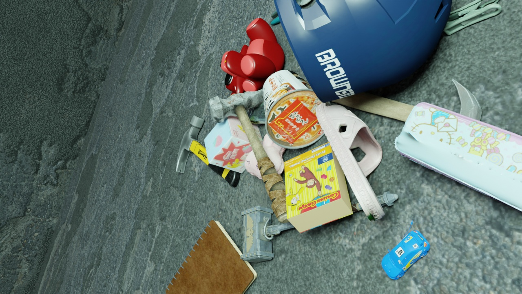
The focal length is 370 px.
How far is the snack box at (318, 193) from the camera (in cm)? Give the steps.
Endpoints: (300, 154), (325, 224)
Physical size: about 11.9 cm
Apparent size = sqrt((325 - 300)^2 + (224 - 154)^2) = 74 px
Distance = focal length * physical size / apparent size = 370 * 11.9 / 74 = 59.5 cm
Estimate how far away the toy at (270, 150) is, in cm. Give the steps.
Endpoints: (282, 147), (258, 178)
Physical size: about 8.1 cm
Apparent size = sqrt((282 - 258)^2 + (178 - 147)^2) = 39 px
Distance = focal length * physical size / apparent size = 370 * 8.1 / 39 = 76.8 cm
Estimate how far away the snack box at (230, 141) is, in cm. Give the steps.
Endpoints: (233, 116), (233, 170)
Physical size: about 12.2 cm
Apparent size = 170 - 116 = 54 px
Distance = focal length * physical size / apparent size = 370 * 12.2 / 54 = 83.6 cm
